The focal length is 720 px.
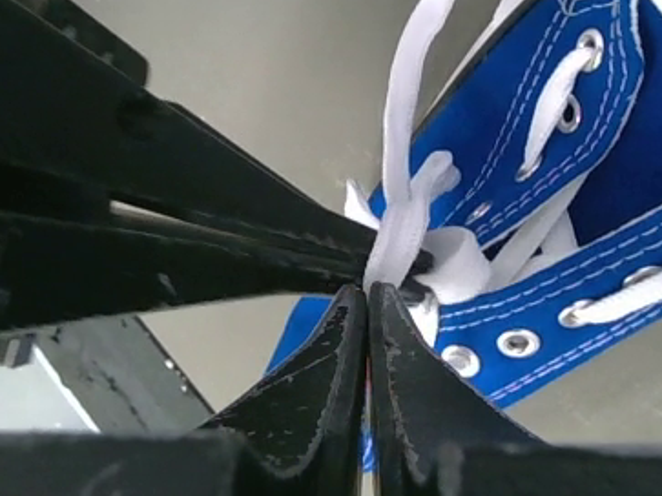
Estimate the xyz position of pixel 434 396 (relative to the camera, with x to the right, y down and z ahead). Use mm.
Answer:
(13, 18, 89)

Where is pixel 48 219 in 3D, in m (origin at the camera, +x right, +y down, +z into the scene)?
(-0.043, -0.004, 0.112)

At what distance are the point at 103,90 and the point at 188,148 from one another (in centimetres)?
1.9

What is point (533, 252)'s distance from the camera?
167 mm

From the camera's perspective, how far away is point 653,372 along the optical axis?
0.213 metres

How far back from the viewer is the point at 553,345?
0.164 metres

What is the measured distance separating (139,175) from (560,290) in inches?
3.59

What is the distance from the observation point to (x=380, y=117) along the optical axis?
246mm

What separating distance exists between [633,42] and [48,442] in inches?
5.53

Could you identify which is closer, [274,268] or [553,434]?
[274,268]

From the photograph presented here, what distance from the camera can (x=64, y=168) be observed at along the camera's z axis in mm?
109

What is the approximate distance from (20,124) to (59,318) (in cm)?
3.1

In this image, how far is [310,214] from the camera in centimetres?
14.3

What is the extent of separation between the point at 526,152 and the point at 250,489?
0.151 metres

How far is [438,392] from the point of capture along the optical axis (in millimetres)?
90

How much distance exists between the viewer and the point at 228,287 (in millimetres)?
136

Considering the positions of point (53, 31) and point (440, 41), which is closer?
point (53, 31)

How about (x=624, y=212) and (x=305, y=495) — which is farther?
(x=624, y=212)

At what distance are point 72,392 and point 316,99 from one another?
32.1 centimetres

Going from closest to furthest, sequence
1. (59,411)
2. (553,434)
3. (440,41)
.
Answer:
(440,41) → (553,434) → (59,411)

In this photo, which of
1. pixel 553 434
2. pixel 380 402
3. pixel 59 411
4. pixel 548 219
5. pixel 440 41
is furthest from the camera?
pixel 59 411

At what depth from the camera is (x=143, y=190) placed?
0.121m

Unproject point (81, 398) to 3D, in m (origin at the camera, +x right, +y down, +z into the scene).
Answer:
(-0.162, 0.097, 0.486)
